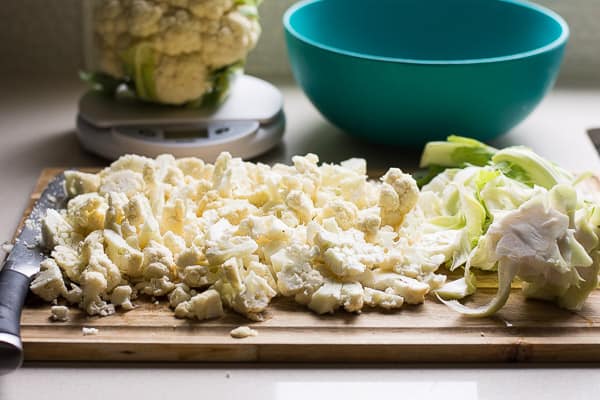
Query: Looking at this picture, how long is the white cauliflower piece at pixel [397, 285]? In meters, please. Format: JSON
Result: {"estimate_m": 0.05}
Query: which is larger the scale display screen or the digital kitchen scale
Format: JSON
Result: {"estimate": "digital kitchen scale"}
Query: What's the physical length of the cauliflower floret at pixel [243, 290]? In meters, please. Format: JSON
Result: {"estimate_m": 0.05}
Query: When you look at this photo, can you tell me which of the two, the scale display screen or the cauliflower floret at pixel [243, 290], is positioned farther away from the camera that took it? Format: JSON
Result: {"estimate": "scale display screen"}
